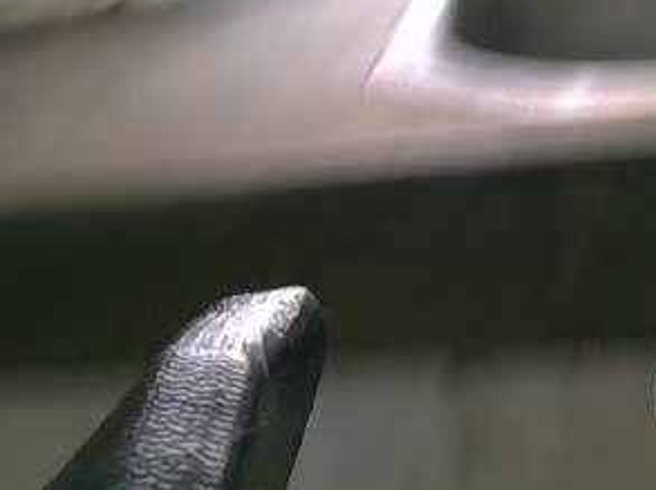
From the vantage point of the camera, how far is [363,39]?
1.584 ft

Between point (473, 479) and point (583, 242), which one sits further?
point (473, 479)

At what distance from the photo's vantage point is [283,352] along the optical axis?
0.084m

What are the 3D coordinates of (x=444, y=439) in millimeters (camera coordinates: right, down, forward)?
(45, 77, 356)

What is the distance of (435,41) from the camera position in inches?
17.26

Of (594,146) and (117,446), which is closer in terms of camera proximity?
(117,446)

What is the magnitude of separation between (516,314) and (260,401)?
23.7cm

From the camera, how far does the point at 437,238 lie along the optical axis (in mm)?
294

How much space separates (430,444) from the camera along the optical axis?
0.358 meters

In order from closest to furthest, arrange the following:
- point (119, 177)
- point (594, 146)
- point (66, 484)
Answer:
point (66, 484)
point (594, 146)
point (119, 177)

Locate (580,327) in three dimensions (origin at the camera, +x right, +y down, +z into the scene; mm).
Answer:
(84, 28, 299)

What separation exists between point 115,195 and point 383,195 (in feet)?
0.306

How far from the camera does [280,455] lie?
8.3cm

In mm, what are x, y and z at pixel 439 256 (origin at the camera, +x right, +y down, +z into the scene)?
(36, 4, 296)

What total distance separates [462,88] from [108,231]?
14.3 centimetres

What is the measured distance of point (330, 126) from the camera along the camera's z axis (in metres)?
0.349

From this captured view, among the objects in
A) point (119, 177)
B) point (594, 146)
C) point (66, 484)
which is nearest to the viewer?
point (66, 484)

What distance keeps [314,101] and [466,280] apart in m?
0.123

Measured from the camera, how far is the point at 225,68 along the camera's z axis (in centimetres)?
47.8

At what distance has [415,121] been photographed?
0.329 m

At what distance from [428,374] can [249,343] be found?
0.266 m
